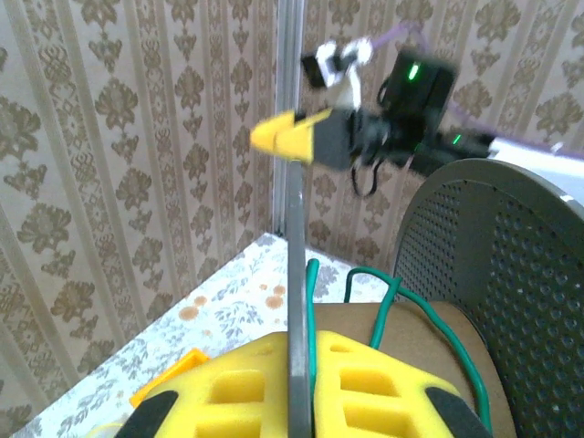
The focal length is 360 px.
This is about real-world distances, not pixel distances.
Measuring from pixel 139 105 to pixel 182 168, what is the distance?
0.147 meters

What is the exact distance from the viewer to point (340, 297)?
31.77 inches

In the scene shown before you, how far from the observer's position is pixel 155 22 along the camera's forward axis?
0.514m

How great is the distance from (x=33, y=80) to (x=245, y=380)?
486 millimetres

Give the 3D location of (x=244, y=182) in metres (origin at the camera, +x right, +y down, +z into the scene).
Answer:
(-0.121, -0.087, 0.844)

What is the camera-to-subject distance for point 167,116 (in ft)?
1.930

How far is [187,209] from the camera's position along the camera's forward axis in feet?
2.306

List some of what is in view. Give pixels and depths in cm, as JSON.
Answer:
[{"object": "spool", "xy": [493, 265], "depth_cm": 11.1}]

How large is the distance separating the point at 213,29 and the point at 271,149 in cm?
34.7

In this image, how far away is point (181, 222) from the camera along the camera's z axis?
699 millimetres

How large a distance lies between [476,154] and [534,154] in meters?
0.059

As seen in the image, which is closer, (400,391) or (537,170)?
(400,391)

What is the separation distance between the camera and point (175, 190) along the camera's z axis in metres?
0.659

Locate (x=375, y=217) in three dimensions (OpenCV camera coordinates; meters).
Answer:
(0.199, -0.005, 0.883)

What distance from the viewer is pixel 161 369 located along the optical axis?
0.628 meters

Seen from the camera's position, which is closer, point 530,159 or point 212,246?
point 530,159

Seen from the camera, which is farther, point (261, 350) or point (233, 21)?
point (233, 21)

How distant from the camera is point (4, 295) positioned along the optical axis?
454mm
